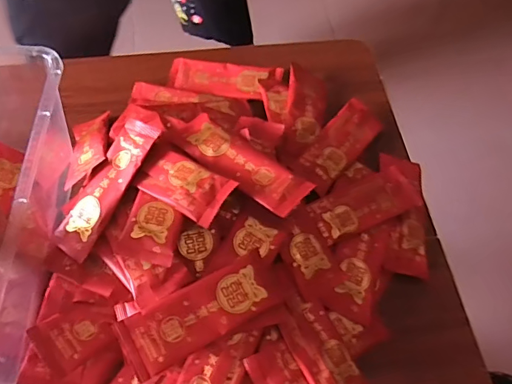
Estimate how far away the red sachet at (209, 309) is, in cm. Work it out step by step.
Edges: (124, 354), (276, 276)
Physical size ≈ 14.1 cm
Size in pixels = sqrt((276 - 124)^2 + (354 - 276)^2) = 171 px
Focal length ≈ 450 px
Distance = focal length * physical size / size in pixels = 450 * 14.1 / 171 = 37.1 cm
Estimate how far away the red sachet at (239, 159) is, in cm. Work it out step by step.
Edges: (167, 118), (297, 206)
Physical size ≈ 14.3 cm
Size in pixels = sqrt((297 - 167)^2 + (206 - 118)^2) = 157 px
Distance = focal length * physical size / size in pixels = 450 * 14.3 / 157 = 41.0 cm
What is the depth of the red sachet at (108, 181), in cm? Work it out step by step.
Edges: (143, 121), (64, 253)
Physical size ≈ 14.0 cm
Size in pixels = sqrt((143 - 64)^2 + (253 - 121)^2) = 154 px
Distance = focal length * physical size / size in pixels = 450 * 14.0 / 154 = 40.9 cm
